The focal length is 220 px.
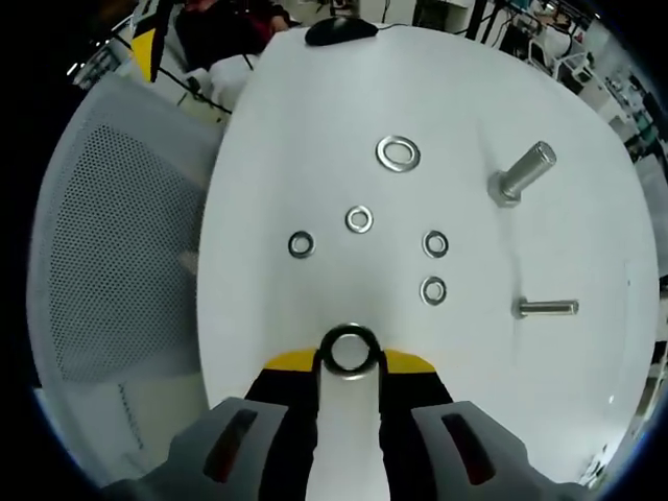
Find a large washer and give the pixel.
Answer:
(329, 352)

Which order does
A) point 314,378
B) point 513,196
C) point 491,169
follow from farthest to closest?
1. point 491,169
2. point 513,196
3. point 314,378

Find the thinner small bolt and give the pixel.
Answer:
[544, 307]

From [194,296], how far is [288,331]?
0.302 feet

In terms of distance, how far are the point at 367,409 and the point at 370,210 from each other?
0.455 ft

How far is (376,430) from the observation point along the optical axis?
4.73 inches

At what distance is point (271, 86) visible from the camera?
18.7 centimetres

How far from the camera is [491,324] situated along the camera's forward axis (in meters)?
0.129

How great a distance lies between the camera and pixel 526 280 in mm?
132

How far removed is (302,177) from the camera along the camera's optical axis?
15.8 cm

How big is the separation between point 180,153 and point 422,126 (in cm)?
22.3

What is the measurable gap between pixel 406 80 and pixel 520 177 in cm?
15.9

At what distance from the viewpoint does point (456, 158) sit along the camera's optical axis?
15.5 centimetres

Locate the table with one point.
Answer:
(314, 94)

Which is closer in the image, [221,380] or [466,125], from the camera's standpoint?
[221,380]

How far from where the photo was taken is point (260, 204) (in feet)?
0.515

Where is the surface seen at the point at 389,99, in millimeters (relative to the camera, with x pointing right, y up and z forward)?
(46, 149, 171)

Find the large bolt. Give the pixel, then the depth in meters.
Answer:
[519,175], 0.113 meters

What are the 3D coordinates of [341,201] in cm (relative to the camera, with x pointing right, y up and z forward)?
(0.0, 3.7, 15.2)

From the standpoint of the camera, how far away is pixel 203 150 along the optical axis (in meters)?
0.169

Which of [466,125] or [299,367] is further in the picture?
[466,125]
